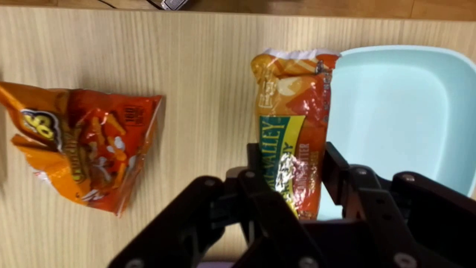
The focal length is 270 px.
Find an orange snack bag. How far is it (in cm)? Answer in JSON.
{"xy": [93, 149], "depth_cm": 20.8}
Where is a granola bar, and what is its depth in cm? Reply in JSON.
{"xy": [292, 137], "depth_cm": 15.3}
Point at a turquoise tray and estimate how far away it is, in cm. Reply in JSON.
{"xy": [394, 119], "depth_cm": 27.2}
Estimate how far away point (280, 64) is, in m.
0.148
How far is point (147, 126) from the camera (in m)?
0.241
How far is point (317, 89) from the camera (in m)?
0.148
